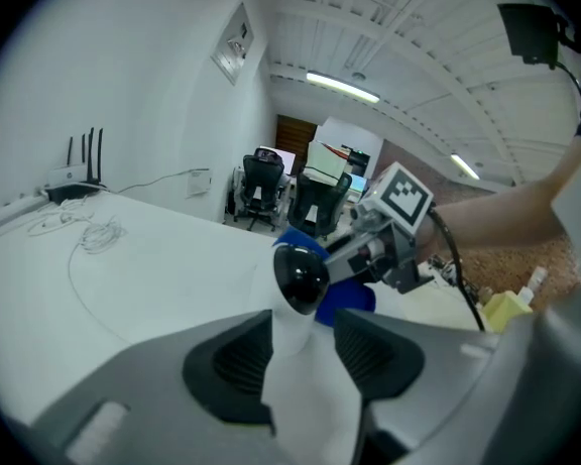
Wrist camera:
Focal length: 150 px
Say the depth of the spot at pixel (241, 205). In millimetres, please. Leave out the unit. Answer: 1989
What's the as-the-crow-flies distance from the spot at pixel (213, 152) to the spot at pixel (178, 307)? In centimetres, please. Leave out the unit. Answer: 139.5
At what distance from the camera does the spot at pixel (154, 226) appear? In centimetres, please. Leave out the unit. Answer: 28.3
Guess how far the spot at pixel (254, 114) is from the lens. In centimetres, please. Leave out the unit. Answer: 220.2
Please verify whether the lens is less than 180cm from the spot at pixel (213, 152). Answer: Yes.
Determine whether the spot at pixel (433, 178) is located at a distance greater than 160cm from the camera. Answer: Yes.
